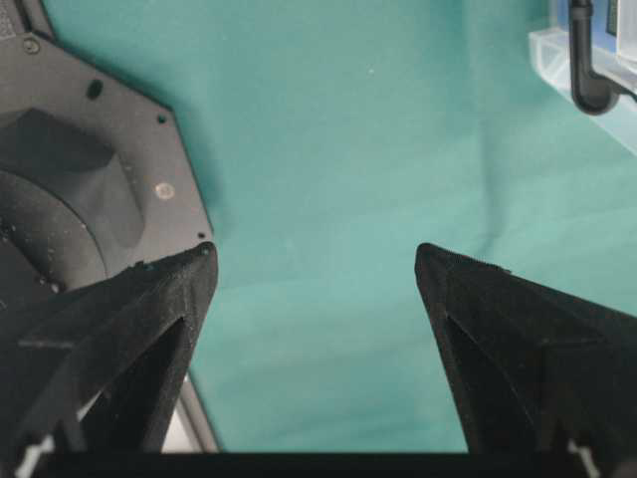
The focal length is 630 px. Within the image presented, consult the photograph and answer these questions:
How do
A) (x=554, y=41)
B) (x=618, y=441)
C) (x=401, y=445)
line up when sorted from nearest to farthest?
(x=618, y=441), (x=554, y=41), (x=401, y=445)

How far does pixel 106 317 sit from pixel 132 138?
0.971 feet

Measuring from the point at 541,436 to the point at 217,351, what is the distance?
1.355 ft

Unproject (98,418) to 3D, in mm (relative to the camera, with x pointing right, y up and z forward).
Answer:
(-41, -36, 123)

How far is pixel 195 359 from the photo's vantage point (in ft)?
1.62

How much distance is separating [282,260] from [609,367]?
366 mm

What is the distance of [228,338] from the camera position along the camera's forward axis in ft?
1.59

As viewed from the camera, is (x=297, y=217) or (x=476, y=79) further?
(x=297, y=217)

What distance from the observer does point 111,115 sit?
375 mm

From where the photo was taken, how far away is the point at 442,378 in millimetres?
512

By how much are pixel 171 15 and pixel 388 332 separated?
0.27 meters

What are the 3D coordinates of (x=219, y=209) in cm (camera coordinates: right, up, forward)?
(-6.0, 1.7, 42.7)

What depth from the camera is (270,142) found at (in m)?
0.41

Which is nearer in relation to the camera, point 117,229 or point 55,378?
point 55,378

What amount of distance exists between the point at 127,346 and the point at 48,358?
1.8 centimetres

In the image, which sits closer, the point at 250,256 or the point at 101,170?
the point at 101,170

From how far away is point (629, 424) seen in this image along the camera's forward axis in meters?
0.09

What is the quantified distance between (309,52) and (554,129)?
0.17 metres

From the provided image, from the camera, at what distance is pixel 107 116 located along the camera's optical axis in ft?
1.23

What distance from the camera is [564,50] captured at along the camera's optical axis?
0.34 metres

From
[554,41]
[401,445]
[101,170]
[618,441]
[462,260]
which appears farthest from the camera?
[401,445]

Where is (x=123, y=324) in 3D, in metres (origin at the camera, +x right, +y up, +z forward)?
(-0.031, -0.015, 0.107)

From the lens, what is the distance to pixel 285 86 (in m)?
0.39
